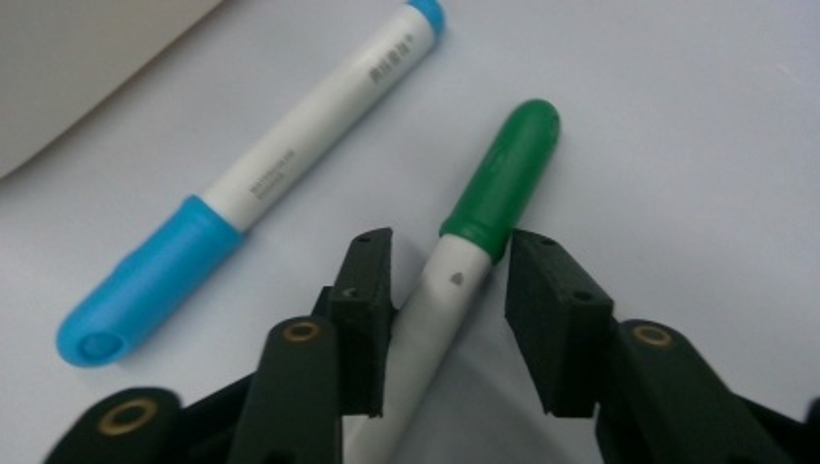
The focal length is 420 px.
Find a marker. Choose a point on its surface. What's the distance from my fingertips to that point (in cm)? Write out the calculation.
Where the fingertips would meet: at (443, 257), depth ≈ 11.2 cm
Marker: at (476, 229), depth ≈ 10.5 cm
Forward = object depth − fingertip depth = 10.5 − 11.2 = -0.7 cm
Right of the fingertips ≈ 0.8 cm
Down from the fingertips ≈ -0.7 cm
Straight-line distance = √(forward² + right² + down²) = √((-0.7)² + 0.8² + (-0.7)²) = 1.3 cm
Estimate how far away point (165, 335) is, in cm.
11.0
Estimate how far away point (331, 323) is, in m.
0.068
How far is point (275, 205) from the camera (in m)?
0.120
